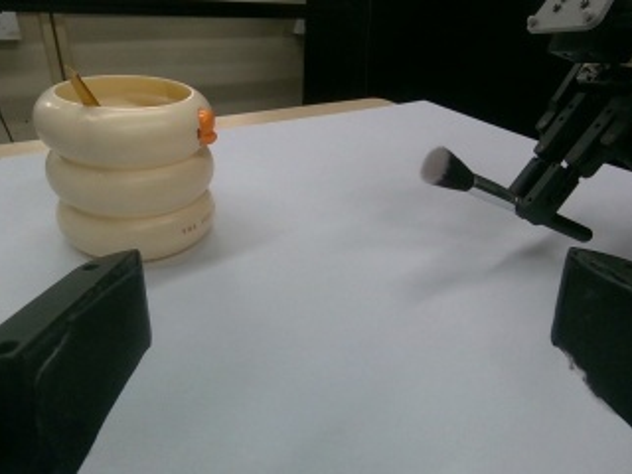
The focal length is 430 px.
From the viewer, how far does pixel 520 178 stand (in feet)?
1.00

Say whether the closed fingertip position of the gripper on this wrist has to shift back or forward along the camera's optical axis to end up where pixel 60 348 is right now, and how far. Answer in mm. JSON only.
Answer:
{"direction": "back", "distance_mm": 52}

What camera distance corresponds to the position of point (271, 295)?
0.26m

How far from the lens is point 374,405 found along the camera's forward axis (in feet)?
0.67

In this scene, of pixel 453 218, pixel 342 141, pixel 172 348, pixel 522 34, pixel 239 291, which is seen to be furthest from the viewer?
pixel 522 34

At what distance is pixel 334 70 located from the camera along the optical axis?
4.976 feet

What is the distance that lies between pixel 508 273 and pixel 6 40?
1.45 meters

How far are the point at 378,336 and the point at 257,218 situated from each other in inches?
5.68

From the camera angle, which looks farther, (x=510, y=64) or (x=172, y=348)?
(x=510, y=64)

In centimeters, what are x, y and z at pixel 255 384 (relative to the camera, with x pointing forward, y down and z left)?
(20.7, 7.2, 2.9)

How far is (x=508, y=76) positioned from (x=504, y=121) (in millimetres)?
117

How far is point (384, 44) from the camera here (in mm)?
1482

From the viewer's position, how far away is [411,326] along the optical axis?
0.832 feet

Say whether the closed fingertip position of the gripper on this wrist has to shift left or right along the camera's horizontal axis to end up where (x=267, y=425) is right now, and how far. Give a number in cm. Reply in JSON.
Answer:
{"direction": "left", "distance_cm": 2.9}

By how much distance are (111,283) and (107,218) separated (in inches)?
7.75

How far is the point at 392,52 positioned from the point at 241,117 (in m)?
1.03

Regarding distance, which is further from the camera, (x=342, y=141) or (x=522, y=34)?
(x=522, y=34)

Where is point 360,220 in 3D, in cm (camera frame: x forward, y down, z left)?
(35.5, -1.4, -3.6)

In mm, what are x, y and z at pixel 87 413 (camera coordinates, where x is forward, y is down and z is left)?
(69, 29, 38)

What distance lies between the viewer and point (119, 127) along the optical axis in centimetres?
22.5

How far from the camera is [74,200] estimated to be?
0.25 meters

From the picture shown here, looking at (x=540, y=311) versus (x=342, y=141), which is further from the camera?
(x=342, y=141)

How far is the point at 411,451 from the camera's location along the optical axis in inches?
7.35

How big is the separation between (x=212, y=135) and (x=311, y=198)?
0.13 metres

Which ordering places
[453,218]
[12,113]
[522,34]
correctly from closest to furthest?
[453,218] → [522,34] → [12,113]

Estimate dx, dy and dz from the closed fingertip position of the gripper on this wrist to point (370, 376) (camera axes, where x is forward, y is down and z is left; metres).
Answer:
(0.106, 0.065, -0.020)

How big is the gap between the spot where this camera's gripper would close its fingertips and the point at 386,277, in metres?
0.18
